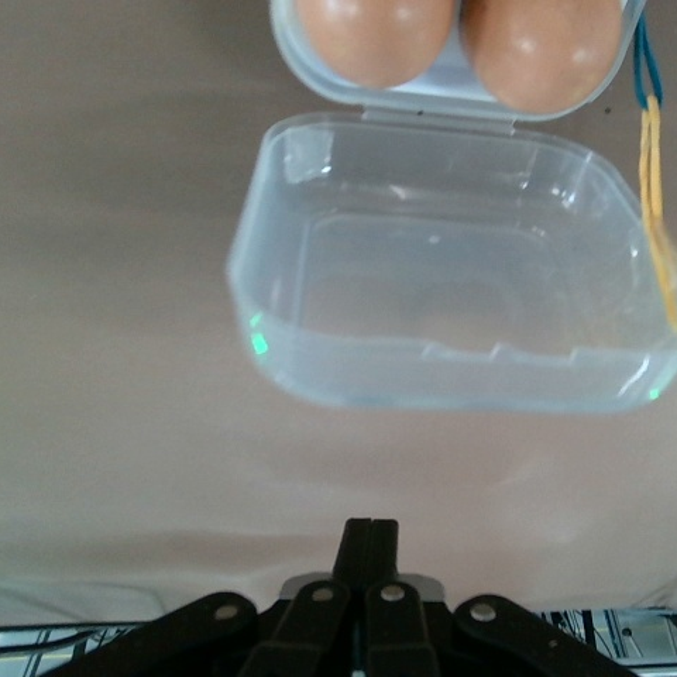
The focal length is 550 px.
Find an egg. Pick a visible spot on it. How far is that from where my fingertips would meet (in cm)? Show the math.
Where the fingertips would meet: pixel (370, 551), depth ≈ 16.4 cm
Egg: pixel (380, 43), depth ≈ 13.0 cm
Forward = object depth − fingertip depth = 13.0 − 16.4 = -3.4 cm
Right of the fingertips ≈ 0.4 cm
Down from the fingertips ≈ -13.4 cm
Straight-line distance = √(forward² + right² + down²) = √((-3.4)² + 0.4² + (-13.4)²) = 13.8 cm
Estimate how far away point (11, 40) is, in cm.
17.6
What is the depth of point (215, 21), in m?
0.18
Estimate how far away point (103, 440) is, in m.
0.35
